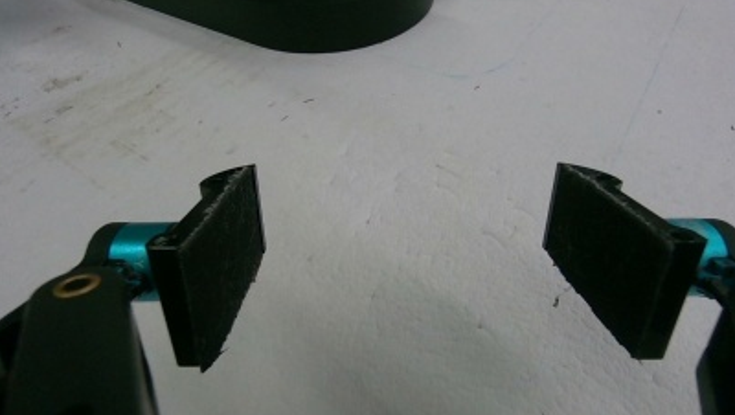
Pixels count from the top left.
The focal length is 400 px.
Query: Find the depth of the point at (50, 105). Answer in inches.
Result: 8.8 in
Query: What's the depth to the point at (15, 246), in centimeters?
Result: 16.2 cm
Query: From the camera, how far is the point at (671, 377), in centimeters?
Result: 11.8 cm
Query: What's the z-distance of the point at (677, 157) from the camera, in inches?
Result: 7.0 in
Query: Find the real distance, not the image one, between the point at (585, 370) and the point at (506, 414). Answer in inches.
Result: 1.2 in
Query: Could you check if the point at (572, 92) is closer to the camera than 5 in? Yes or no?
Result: No
